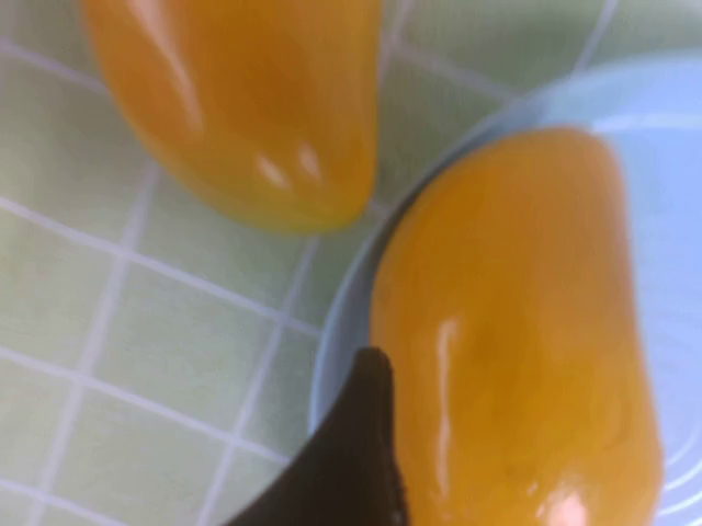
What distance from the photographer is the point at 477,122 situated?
18.2 centimetres

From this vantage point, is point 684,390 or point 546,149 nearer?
point 546,149

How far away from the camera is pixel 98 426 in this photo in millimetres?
196

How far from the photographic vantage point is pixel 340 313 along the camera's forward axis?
0.180m

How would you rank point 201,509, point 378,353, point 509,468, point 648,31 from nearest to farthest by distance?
1. point 378,353
2. point 509,468
3. point 648,31
4. point 201,509

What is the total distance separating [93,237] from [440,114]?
0.102 meters

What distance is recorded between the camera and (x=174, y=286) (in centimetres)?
18.9

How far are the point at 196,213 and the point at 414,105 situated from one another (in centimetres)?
6.7

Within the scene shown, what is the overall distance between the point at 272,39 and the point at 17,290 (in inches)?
4.25

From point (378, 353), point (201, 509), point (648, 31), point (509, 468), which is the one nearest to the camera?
point (378, 353)

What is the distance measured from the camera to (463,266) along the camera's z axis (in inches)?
5.63

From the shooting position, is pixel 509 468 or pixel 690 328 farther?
pixel 690 328

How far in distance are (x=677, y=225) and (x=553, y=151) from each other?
0.182 feet

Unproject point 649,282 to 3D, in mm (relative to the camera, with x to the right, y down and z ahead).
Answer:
(86, 3, 185)

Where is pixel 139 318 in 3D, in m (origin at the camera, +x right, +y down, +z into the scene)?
(-0.058, 0.014, 0.190)

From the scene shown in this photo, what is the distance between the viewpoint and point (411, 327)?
0.475 ft

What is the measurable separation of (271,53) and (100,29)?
0.037 meters

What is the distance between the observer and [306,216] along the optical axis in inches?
5.91

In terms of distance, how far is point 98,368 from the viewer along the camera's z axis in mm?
193

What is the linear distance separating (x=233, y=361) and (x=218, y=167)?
0.069 m

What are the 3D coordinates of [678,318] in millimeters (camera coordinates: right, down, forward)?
(95, 13, 187)

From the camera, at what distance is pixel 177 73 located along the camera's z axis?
13.6 cm

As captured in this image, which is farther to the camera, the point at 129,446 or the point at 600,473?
the point at 129,446
